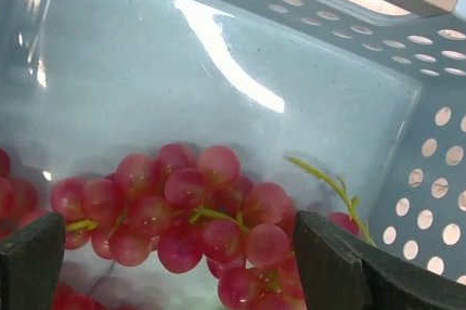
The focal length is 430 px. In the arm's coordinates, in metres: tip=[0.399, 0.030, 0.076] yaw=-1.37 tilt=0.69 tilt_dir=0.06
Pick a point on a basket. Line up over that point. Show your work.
Basket: at (74, 37)
Going straight down, the gripper lands at: (173, 202)
Offset right in the picture ≈ -0.039 m
Offset up in the picture ≈ 0.066 m
Picture right, in the arm's axes = (cos(yaw), sin(yaw)) = (cos(-1.37), sin(-1.37)) = (0.199, -0.980)
Picture up, in the arm's axes = (-sin(yaw), cos(yaw)) = (0.980, 0.199)
Move = offset right * picture right + offset up * picture up = -0.039 * (0.199, -0.980) + 0.066 * (0.980, 0.199) = (0.057, 0.051) m
New position = tip + move = (0.399, 0.030) + (0.057, 0.051) = (0.456, 0.081) m
Distance to move = sqrt(0.057^2 + 0.051^2) = 0.076 m
Lined up before moving (within 0.02 m)? 0.076 >= 0.02, so no
